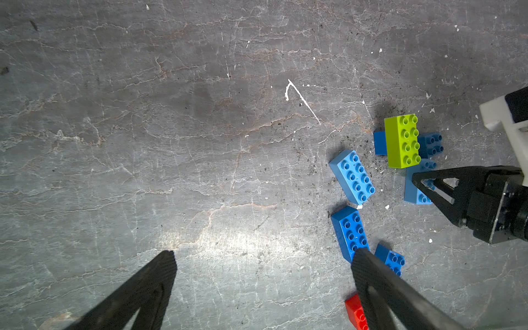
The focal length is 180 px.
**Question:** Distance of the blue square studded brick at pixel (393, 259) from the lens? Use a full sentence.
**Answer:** As far as I can tell, the blue square studded brick at pixel (393, 259) is 0.262 m from the camera.

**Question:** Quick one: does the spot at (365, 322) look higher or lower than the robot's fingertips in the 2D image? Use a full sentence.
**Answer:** In the 2D image, the spot at (365, 322) appears lower than the robot's fingertips.

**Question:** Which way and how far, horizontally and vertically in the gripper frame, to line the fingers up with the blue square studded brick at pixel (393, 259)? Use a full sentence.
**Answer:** The sideways and vertical offset from the gripper's axis to the blue square studded brick at pixel (393, 259) is 0.185 m to the right and 0.151 m down.

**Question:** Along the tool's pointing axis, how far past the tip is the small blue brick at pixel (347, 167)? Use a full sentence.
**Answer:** Along the tool axis, the small blue brick at pixel (347, 167) sits beyond the tool tip by 0.142 m.

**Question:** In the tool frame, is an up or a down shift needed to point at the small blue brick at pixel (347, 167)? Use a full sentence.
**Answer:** For pointing at the small blue brick at pixel (347, 167), the required vertical shift in the gripper's own frame is down.

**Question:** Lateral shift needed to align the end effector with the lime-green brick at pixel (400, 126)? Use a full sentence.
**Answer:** The left/right gap between the gripper fingers and the lime-green brick at pixel (400, 126) measures 0.175 m to the right.

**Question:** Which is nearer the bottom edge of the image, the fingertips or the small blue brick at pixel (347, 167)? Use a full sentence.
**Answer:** The fingertips are closer to the bottom edge than the small blue brick at pixel (347, 167).

